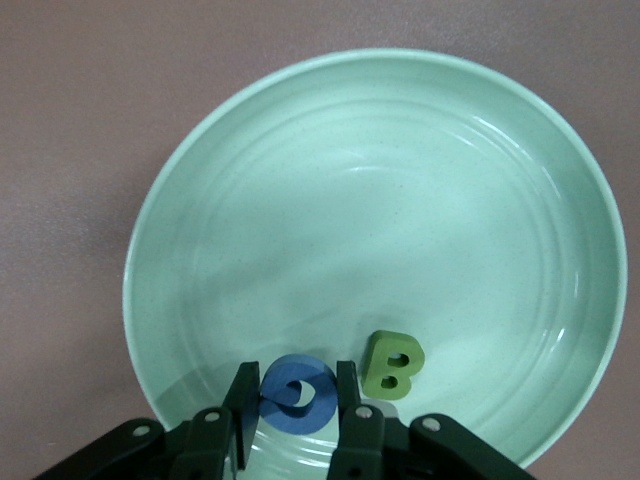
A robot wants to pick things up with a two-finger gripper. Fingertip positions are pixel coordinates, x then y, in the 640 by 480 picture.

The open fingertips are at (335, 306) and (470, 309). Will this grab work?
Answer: No

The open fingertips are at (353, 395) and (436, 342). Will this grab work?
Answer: Yes

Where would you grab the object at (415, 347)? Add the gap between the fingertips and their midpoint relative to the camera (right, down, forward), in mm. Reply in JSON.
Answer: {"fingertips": [[340, 354], [436, 380]], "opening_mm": 47, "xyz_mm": [31, 58, 179]}

